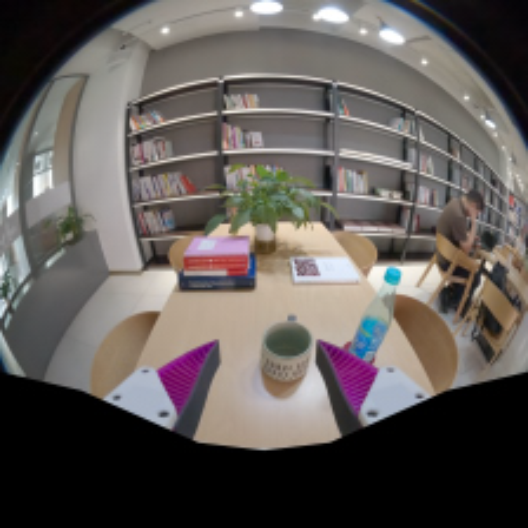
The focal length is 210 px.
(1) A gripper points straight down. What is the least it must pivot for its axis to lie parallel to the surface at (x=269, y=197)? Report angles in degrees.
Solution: 58
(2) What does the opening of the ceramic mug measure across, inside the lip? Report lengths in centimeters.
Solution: 8.9
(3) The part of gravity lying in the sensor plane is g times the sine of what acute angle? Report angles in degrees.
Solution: 61
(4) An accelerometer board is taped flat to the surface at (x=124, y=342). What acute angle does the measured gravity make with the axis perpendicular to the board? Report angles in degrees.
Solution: 69
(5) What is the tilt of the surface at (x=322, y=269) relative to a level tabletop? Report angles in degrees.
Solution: 1
